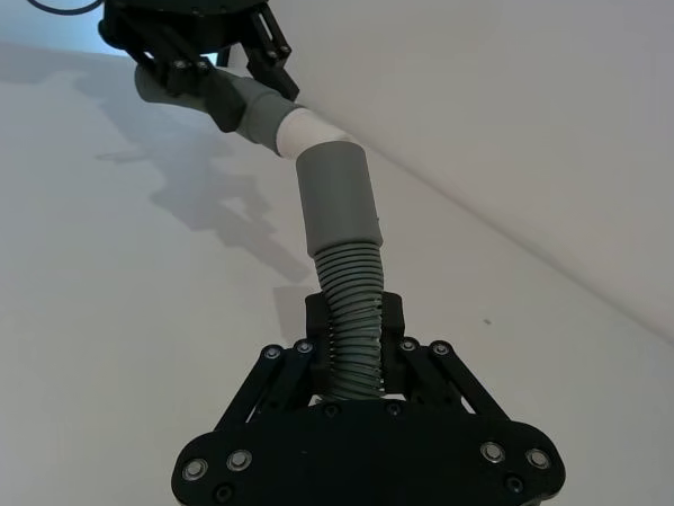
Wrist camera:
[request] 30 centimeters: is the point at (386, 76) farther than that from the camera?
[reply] Yes
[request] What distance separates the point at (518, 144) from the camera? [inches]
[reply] 19.7 inches
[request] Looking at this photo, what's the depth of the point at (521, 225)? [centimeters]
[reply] 52.0 centimeters
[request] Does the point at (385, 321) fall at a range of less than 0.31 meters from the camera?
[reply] Yes
